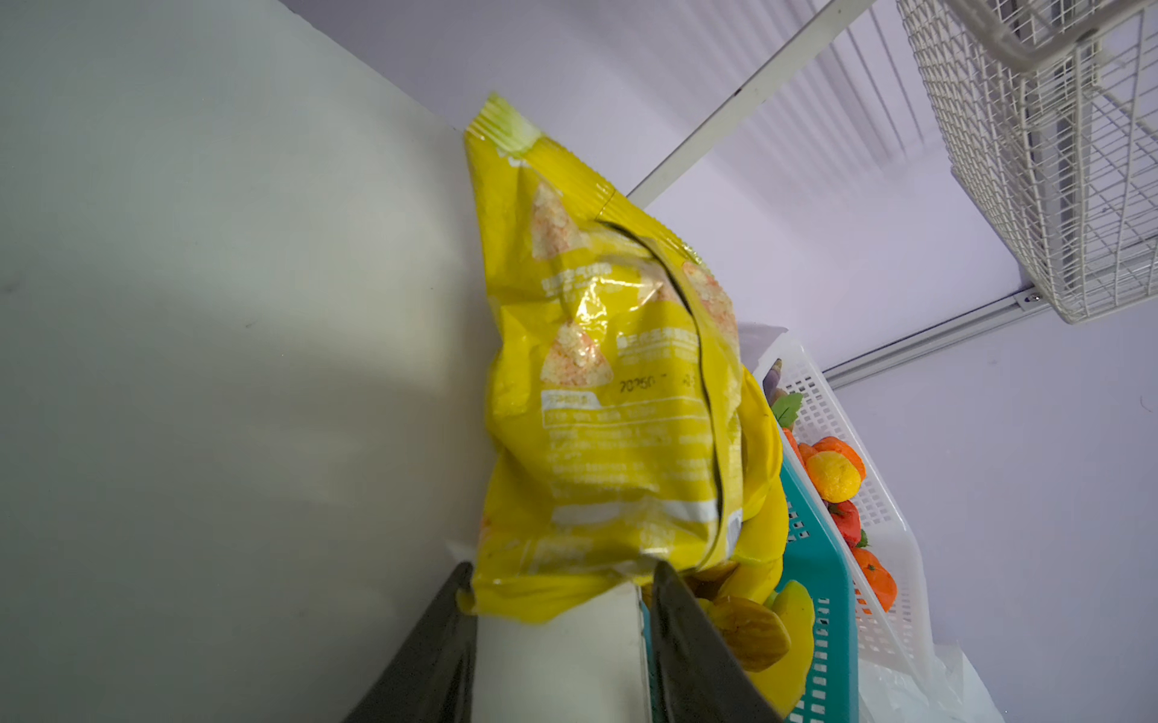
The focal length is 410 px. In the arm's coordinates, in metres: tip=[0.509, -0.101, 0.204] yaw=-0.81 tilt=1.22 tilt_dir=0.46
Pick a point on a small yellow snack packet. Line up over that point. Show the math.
Small yellow snack packet: at (617, 372)
Spot straight below the gripper: (518, 603)
Gap right in the picture ≈ -0.002 m
Gap up in the picture ≈ 0.043 m
Picture right, in the arm's axes = (cos(yaw), sin(yaw)) = (cos(-0.81), sin(-0.81)) = (0.689, -0.724)
Picture up, in the arm's axes = (-sin(yaw), cos(yaw)) = (0.724, 0.689)
Move = gap right × picture right + gap up × picture up = -0.002 × (0.689, -0.724) + 0.043 × (0.724, 0.689) = (0.030, 0.031) m
New position = tip + move = (0.509, -0.101) + (0.030, 0.031) = (0.539, -0.070) m
Length of the move = √(0.030² + 0.031²) = 0.043 m
Already lined up (within 0.02 m)? 0.043 ≥ 0.02, so no
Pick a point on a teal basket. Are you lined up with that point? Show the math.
Teal basket: at (814, 558)
Spot straight below the gripper: (518, 603)
Gap right in the picture ≈ 0.396 m
Gap up in the picture ≈ 0.076 m
Picture right, in the arm's axes = (cos(yaw), sin(yaw)) = (cos(-0.81), sin(-0.81)) = (0.689, -0.724)
Picture up, in the arm's axes = (-sin(yaw), cos(yaw)) = (0.724, 0.689)
Move = gap right × picture right + gap up × picture up = 0.396 × (0.689, -0.724) + 0.076 × (0.724, 0.689) = (0.328, -0.234) m
New position = tip + move = (0.509, -0.101) + (0.328, -0.234) = (0.837, -0.335) m
Length of the move = √(0.328² + (-0.234)²) = 0.403 m
Lined up (within 0.02 m)? 0.403 ≥ 0.02, so no
